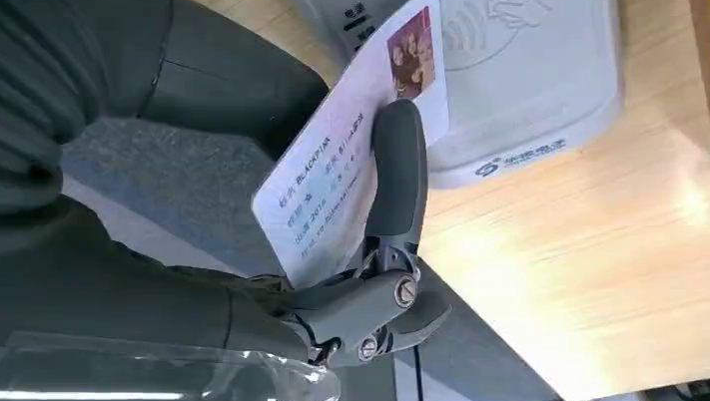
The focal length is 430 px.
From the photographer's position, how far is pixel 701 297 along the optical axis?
11.72 inches

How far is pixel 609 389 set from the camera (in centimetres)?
43.6

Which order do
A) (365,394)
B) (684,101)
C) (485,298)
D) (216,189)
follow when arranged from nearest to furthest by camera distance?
1. (684,101)
2. (485,298)
3. (365,394)
4. (216,189)

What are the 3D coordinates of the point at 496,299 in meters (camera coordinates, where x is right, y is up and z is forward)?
(0.099, -0.069, 0.300)

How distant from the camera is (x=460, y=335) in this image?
2.076 metres

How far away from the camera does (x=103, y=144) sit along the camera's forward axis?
117.4cm

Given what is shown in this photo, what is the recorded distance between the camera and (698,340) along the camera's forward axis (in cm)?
35.0

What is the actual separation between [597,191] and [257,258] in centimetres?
147.2

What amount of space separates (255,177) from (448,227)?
1.088 m

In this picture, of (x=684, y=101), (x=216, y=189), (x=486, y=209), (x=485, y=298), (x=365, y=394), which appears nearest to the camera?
(x=684, y=101)

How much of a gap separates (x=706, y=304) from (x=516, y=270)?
0.513 feet

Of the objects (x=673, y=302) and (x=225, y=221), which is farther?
(x=225, y=221)

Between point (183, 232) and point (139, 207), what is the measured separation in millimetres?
165

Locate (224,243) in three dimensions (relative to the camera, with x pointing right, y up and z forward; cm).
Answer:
(-45.8, -15.2, 152.0)

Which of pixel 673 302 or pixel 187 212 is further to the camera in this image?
pixel 187 212

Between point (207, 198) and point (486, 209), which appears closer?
point (486, 209)

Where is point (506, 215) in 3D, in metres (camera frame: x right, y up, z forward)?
(0.082, -0.008, 0.234)

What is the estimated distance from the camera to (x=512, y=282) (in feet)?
0.932

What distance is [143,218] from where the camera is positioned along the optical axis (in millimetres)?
1418

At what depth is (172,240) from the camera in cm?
150.5

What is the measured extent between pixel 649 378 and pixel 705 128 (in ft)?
1.082

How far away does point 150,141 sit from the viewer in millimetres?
1169

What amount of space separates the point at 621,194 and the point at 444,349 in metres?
2.142
